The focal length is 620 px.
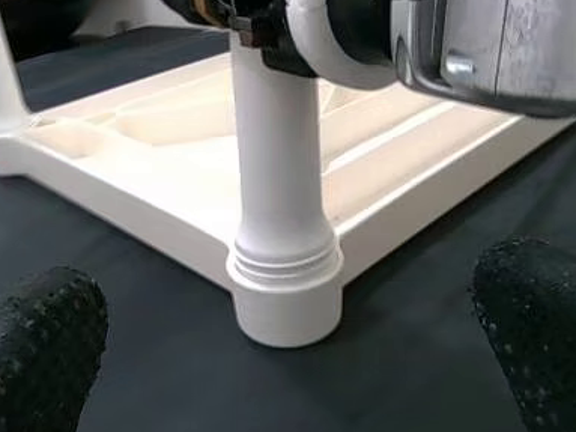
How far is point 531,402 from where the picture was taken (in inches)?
3.50

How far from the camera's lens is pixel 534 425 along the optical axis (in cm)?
8.8

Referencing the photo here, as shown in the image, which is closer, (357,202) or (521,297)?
(521,297)

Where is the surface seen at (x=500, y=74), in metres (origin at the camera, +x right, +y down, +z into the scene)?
(0.052, -0.035, 0.156)

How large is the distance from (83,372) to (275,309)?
18.5 centimetres

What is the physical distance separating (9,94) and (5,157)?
5.4 cm

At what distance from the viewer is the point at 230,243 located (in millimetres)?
301

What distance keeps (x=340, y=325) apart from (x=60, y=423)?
223 mm

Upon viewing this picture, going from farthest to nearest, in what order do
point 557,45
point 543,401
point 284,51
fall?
point 284,51
point 557,45
point 543,401

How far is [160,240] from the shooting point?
13.76 inches

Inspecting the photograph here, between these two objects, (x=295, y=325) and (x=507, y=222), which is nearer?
(x=295, y=325)

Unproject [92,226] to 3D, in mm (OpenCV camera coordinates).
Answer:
(-127, 7, 394)

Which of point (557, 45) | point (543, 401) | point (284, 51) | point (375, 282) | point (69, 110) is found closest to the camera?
point (543, 401)

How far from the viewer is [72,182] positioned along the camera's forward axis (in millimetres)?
416

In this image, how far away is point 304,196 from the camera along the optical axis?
26.4cm

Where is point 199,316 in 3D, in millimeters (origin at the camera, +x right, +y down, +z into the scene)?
(-44, 50, 303)

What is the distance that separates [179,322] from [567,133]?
354 millimetres

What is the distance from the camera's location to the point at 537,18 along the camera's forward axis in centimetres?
14.6

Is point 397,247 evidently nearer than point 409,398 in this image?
No

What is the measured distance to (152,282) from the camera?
33.2cm

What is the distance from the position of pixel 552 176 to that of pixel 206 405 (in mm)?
296

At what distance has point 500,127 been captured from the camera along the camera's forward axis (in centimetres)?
41.5

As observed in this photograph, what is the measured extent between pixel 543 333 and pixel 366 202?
26.9 centimetres
